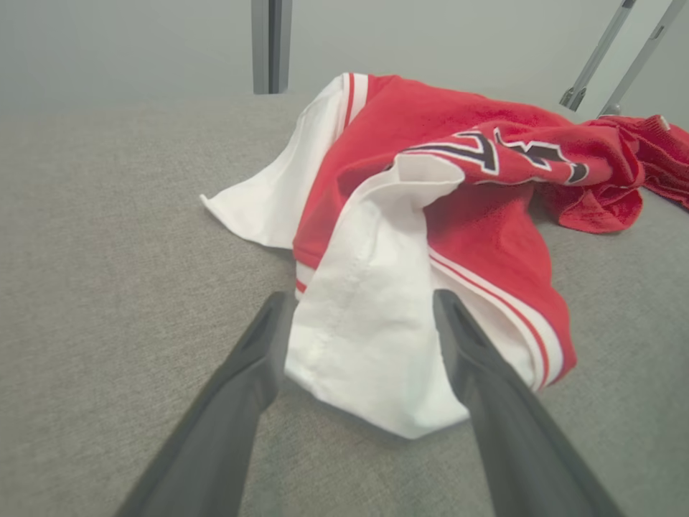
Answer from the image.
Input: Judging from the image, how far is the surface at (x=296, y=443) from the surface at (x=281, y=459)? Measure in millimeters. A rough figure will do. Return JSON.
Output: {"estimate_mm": 8}
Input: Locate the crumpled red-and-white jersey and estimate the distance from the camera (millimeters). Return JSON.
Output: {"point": [476, 222], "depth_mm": 187}
